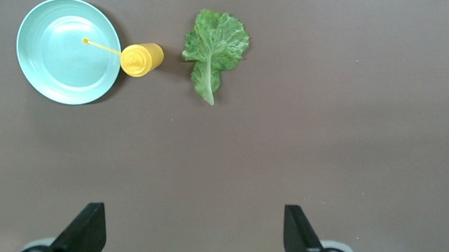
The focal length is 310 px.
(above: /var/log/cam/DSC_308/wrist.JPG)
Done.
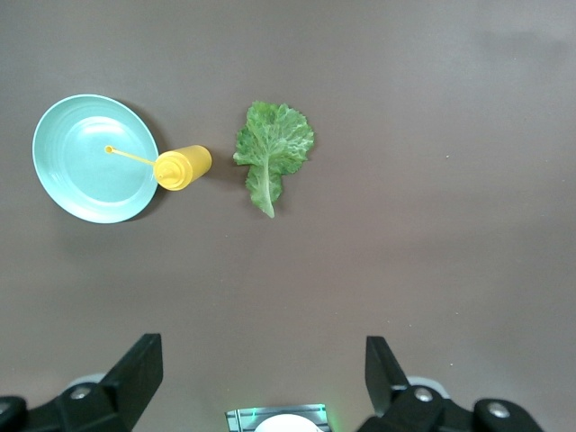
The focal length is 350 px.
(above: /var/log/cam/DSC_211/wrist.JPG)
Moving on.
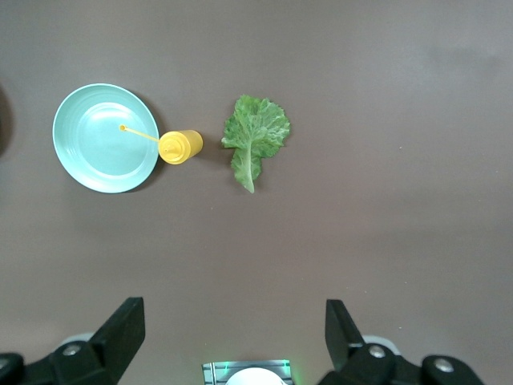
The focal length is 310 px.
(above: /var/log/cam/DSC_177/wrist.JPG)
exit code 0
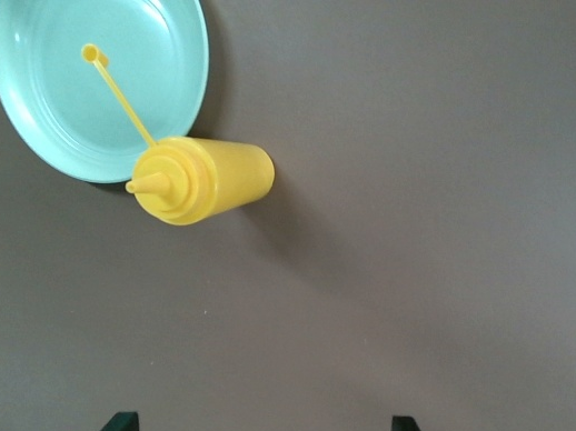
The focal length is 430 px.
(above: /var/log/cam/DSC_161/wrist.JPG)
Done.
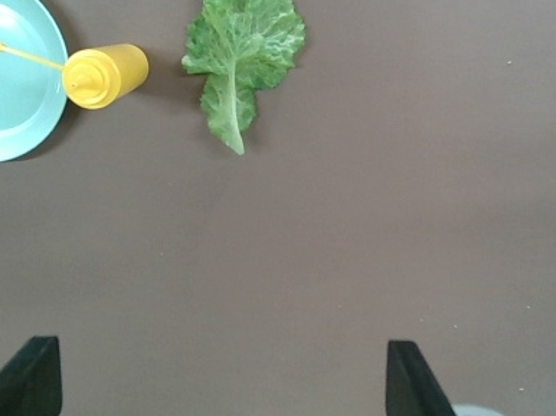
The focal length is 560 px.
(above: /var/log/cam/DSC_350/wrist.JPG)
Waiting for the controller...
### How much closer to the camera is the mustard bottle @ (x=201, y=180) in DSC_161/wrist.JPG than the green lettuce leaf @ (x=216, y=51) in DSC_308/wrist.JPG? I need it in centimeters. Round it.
35cm

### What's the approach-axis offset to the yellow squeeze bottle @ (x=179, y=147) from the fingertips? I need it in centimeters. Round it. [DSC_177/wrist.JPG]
approximately 29cm

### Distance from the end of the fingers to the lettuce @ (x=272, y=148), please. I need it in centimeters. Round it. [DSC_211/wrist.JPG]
approximately 40cm

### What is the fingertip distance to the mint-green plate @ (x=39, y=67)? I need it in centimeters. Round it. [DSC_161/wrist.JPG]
approximately 38cm

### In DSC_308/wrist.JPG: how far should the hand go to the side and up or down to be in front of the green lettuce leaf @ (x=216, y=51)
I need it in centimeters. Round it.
right: 1cm, up: 10cm

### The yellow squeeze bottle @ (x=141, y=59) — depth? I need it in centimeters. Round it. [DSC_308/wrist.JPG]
approximately 45cm

